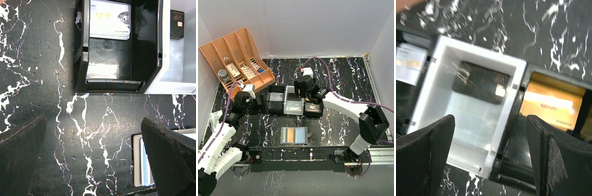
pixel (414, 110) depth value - 214 mm
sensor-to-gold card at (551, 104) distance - 249 mm
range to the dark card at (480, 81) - 279 mm
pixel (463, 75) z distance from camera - 285 mm
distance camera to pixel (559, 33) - 274 mm
